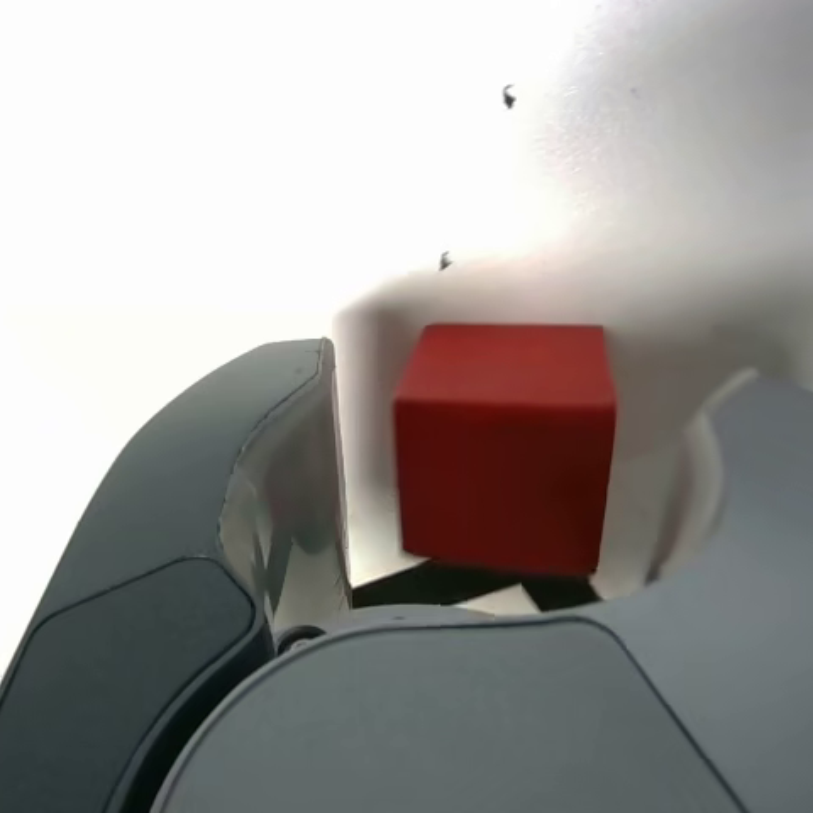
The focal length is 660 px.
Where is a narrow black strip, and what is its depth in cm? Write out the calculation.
Location: (431, 583)
Opposite edges: (360, 585), (518, 579)
Size in pixels = √((518 - 360)² + (585 - 579)²) = 158 px
Actual size ≈ 4.8 cm
Distance from the camera = focal length · actual size / size in pixels = 660 · 4.8 / 158 = 20.1 cm
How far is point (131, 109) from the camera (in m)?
0.152
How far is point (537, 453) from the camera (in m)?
0.118
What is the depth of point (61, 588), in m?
0.074
